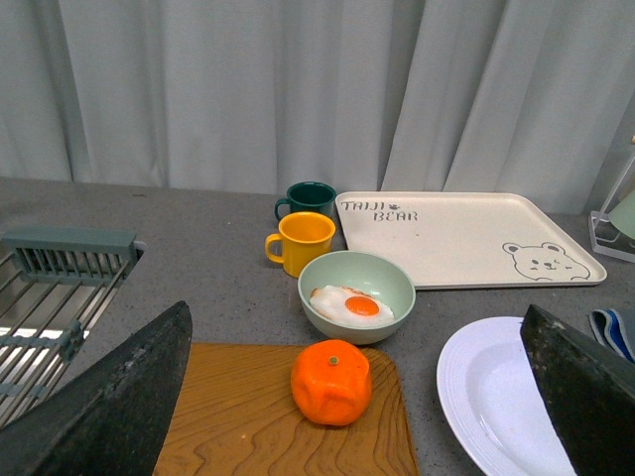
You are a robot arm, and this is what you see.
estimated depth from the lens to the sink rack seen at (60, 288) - 60.3 cm
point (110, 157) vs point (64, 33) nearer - point (64, 33)
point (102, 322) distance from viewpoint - 46.7 cm
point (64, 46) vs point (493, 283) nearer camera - point (493, 283)
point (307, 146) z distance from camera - 71.3 cm
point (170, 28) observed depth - 60.5 cm
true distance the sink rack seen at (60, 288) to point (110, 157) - 26.0 cm
